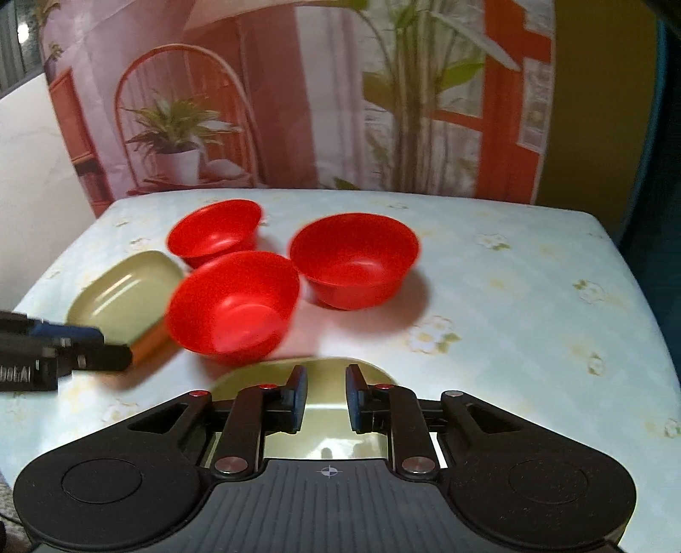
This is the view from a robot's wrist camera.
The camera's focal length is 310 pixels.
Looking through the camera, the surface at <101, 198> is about 31 in away.
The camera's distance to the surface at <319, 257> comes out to 13 in.
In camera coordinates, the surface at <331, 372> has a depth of 9 in.
